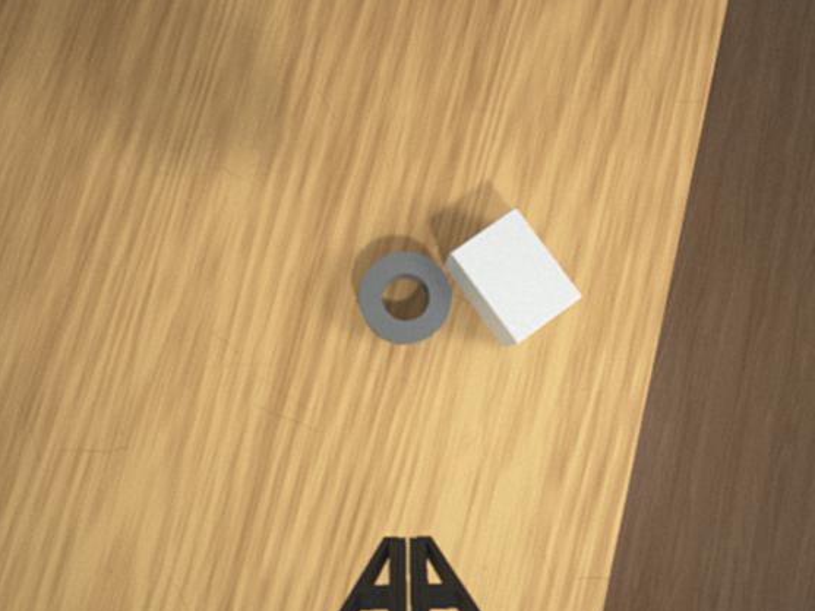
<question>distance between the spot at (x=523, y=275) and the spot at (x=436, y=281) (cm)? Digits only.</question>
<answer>5.6</answer>
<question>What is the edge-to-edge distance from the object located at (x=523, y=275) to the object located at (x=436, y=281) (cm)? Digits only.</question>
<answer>0.7</answer>
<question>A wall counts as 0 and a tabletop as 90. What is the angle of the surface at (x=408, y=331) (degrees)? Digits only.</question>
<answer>90</answer>
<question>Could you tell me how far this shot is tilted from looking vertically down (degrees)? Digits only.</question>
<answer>10</answer>
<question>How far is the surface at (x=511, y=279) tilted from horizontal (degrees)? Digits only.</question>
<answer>0</answer>
